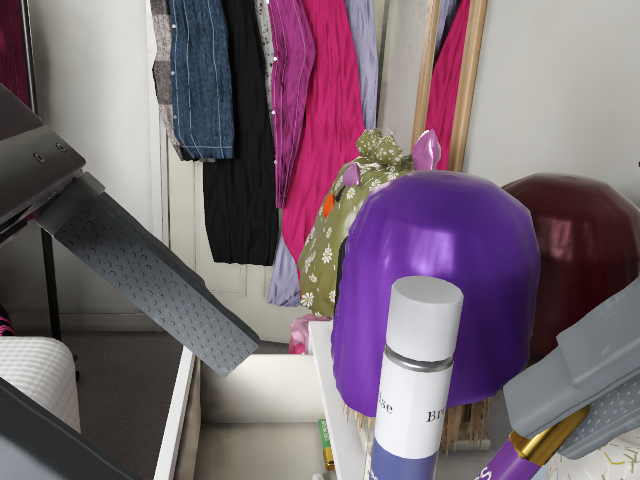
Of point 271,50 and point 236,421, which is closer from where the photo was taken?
point 236,421

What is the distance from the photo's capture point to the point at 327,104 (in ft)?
6.70

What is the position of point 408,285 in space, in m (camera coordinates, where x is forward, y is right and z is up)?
(0.410, 0.065, -0.034)

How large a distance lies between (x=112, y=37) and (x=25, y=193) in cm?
219.5

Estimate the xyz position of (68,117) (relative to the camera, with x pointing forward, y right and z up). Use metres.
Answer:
(2.186, -0.986, 0.480)

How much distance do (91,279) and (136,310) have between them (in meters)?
0.23

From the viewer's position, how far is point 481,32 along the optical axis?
1279 mm

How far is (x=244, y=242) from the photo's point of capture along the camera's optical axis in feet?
7.50

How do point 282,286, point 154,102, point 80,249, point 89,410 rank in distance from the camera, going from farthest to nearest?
point 282,286
point 154,102
point 89,410
point 80,249

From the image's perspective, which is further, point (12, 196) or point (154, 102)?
point (154, 102)

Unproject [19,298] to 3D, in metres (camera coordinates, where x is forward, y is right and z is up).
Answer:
(2.408, -1.298, -0.253)

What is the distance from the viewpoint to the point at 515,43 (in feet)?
3.69

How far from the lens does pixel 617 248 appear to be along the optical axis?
65.0cm

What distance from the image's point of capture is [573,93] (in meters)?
0.92

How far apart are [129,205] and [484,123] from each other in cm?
158.5

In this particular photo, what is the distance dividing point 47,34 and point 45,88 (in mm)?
198

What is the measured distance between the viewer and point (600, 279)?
65.2 centimetres

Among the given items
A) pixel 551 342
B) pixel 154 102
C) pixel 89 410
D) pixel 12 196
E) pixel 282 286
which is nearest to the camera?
pixel 12 196

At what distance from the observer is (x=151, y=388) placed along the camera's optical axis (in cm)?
211.1

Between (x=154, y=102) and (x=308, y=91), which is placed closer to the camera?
(x=308, y=91)

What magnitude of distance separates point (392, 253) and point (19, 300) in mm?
2326

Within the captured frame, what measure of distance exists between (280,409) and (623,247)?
22.69 inches

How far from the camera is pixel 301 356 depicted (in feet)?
2.97
